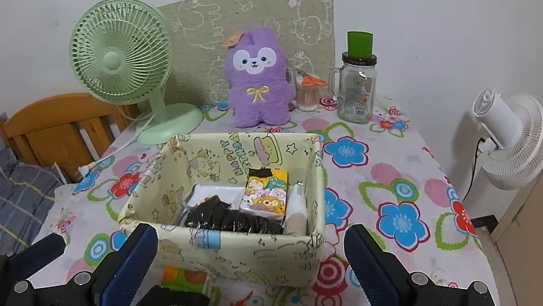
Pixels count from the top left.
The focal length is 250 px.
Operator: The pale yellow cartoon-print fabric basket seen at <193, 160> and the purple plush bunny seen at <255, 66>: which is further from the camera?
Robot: Of the pale yellow cartoon-print fabric basket seen at <193, 160> and the purple plush bunny seen at <255, 66>, the one with the larger depth is the purple plush bunny.
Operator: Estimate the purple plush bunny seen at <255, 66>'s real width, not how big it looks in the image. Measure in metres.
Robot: Width-wise, the purple plush bunny seen at <255, 66> comes in at 0.119m.
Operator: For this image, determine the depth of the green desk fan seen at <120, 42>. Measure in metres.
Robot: Seen from the camera, the green desk fan seen at <120, 42> lies at a depth of 0.342m.
